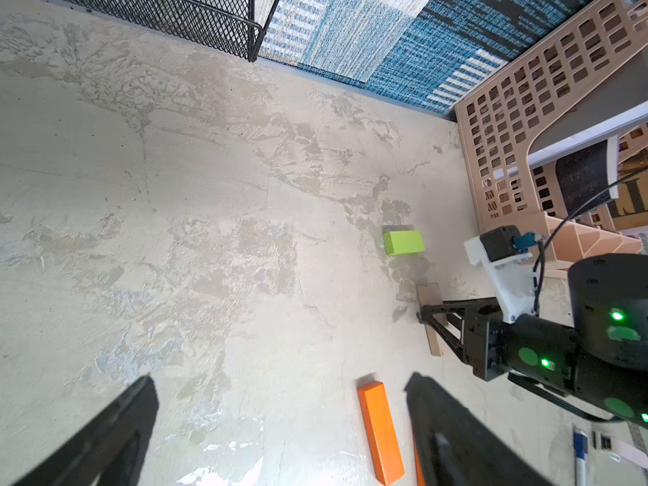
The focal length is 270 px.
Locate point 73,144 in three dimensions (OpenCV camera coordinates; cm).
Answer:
(-23.9, -8.8, 23.1)

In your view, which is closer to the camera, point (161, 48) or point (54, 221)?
point (54, 221)

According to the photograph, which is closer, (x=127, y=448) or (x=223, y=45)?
(x=127, y=448)

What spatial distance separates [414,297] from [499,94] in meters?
0.372

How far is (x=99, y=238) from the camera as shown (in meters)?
0.226

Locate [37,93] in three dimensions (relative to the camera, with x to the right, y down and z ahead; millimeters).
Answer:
(-272, -133, 225)

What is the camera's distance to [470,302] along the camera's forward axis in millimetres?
352

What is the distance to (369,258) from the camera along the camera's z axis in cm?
37.6

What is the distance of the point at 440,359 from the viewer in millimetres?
394

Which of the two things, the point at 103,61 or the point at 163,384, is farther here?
the point at 103,61

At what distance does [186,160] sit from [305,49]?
0.804 feet

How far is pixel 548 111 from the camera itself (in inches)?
17.46

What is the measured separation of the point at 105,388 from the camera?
0.206 m

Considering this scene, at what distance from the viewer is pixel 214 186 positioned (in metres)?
0.291

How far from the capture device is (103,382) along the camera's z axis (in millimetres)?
206

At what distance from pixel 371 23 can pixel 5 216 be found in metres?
0.461

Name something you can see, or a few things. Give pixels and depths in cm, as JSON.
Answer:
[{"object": "short lime green block", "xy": [403, 244], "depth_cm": 39.3}]

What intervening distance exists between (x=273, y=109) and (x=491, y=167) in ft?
1.264
